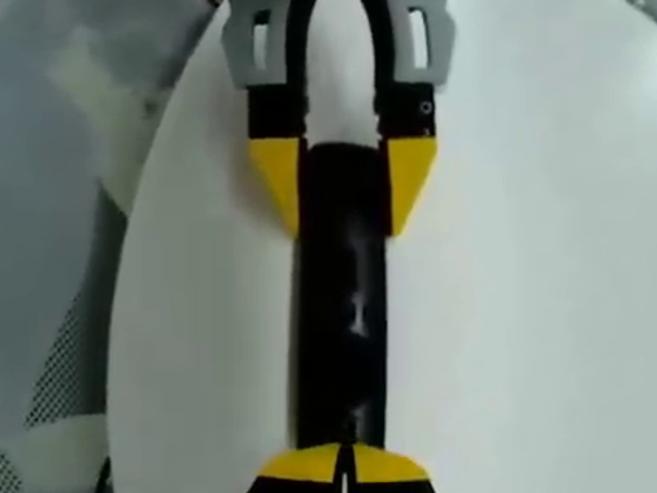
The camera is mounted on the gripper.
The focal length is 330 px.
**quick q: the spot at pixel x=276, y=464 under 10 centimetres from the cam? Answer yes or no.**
yes

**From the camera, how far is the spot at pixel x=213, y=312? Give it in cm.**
14.5 centimetres

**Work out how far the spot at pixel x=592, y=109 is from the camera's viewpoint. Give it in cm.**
19.1 centimetres

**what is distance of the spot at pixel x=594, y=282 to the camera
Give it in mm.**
144 millimetres

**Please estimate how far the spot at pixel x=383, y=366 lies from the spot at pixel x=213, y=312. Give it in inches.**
3.2 inches

